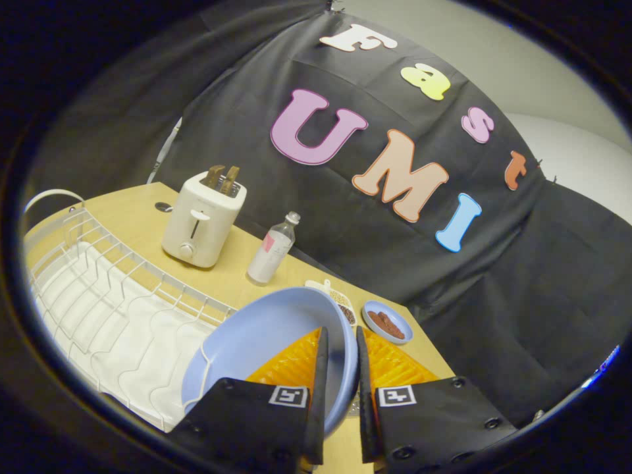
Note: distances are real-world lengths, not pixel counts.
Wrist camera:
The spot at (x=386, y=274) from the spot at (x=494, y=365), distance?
774 mm

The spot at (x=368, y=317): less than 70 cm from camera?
yes

